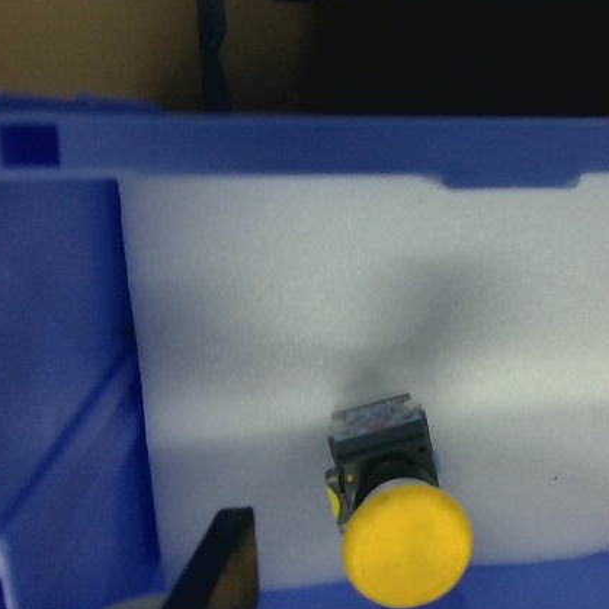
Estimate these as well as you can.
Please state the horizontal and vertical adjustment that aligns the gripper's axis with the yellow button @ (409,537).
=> left by 1.1 cm; down by 2.2 cm
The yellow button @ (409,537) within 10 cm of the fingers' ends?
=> yes
